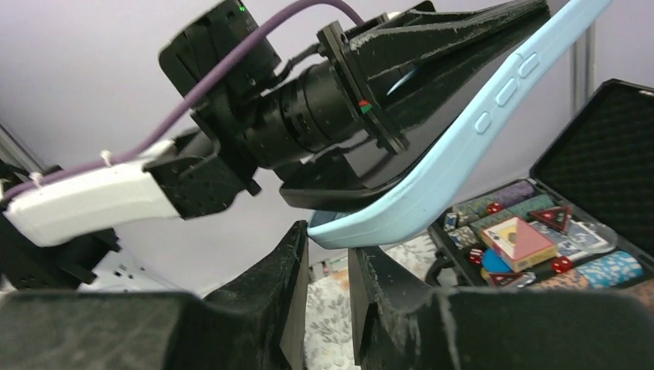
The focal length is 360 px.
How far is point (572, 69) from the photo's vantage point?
0.718 m

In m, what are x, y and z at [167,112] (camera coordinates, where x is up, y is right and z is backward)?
(0.127, -0.280, -0.625)

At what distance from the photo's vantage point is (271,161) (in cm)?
27.1

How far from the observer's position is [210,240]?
76.1 centimetres

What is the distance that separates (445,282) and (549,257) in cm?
15.6

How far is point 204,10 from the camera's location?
0.561 metres

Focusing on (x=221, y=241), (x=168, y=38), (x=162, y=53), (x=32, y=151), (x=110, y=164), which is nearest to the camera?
(x=162, y=53)

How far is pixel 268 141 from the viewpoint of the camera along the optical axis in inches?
10.06

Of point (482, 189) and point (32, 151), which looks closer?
point (32, 151)

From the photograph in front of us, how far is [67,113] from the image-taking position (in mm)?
598

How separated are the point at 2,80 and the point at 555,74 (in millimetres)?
991

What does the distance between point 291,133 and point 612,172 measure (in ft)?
1.855

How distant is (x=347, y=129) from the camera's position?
0.225 m

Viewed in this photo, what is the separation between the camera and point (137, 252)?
745mm

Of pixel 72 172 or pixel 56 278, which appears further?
pixel 56 278

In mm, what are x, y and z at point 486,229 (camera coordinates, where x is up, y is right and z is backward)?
(-72, 258, -572)

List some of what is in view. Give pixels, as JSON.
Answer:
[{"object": "phone", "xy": [341, 201]}]

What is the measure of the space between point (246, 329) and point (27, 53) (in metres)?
0.720
